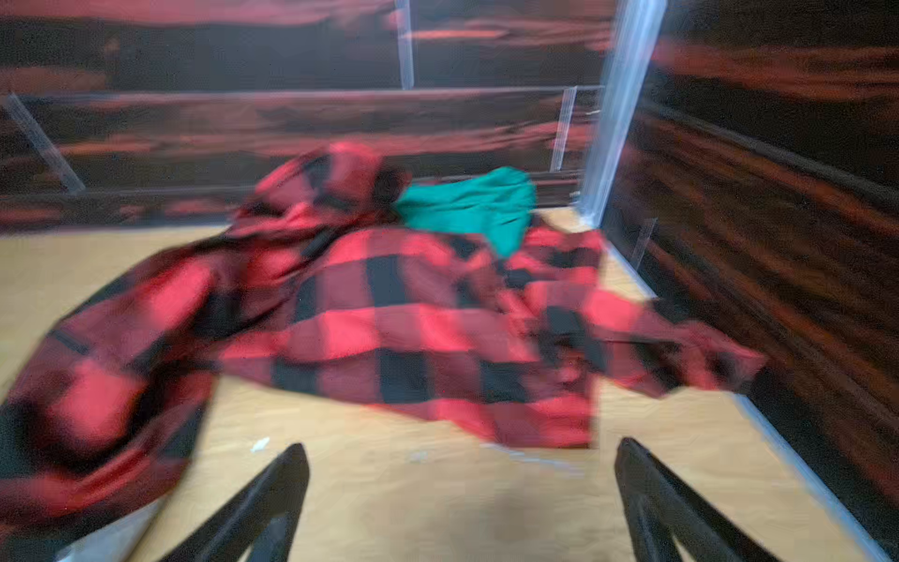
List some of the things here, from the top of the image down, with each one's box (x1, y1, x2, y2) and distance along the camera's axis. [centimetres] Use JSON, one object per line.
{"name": "red black plaid shirt", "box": [0, 144, 763, 551], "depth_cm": 26.9}
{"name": "teal cloth", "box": [394, 167, 536, 258], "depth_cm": 41.1}

